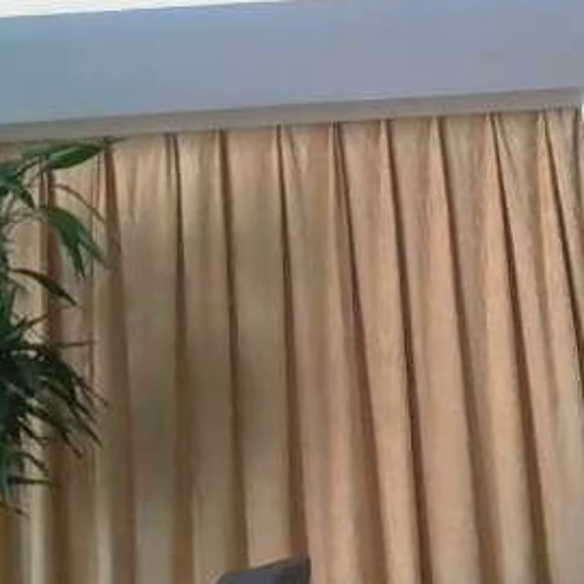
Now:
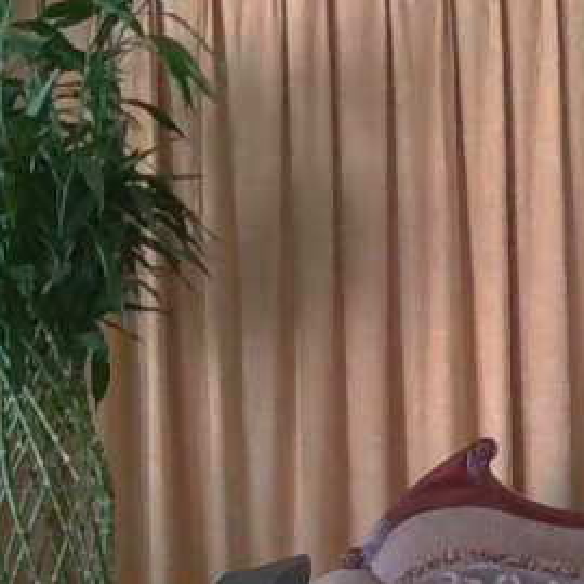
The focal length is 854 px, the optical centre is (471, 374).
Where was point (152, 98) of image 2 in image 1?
[42, 267]
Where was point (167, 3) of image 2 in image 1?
[59, 175]
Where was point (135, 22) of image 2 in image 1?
[25, 194]
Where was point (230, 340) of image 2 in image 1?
[122, 509]
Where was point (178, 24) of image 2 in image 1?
[70, 195]
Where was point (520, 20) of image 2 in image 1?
[409, 185]
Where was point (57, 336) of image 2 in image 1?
out of view
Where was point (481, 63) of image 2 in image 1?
[373, 225]
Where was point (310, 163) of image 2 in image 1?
[206, 325]
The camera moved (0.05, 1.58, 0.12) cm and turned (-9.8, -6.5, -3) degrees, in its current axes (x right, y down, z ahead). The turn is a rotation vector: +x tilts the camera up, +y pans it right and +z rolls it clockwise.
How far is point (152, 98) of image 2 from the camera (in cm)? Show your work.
Match in image 1: (42, 267)
Lens distortion: small
Without the rotation = (42, 267) rotated by (9.8, 6.5, 3) degrees = (154, 103)
Shift in y = 103 - 98 = 5 px, too small to triangulate
Depth by eye ≈ 261.4 cm
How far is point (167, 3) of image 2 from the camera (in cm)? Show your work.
Match in image 1: (59, 175)
Lens distortion: small
Without the rotation = (59, 175) rotated by (9.8, 6.5, 3) degrees = (168, 7)
Shift in y = 7 - 3 = 4 px, too small to triangulate
Depth by eye ≈ 259.7 cm
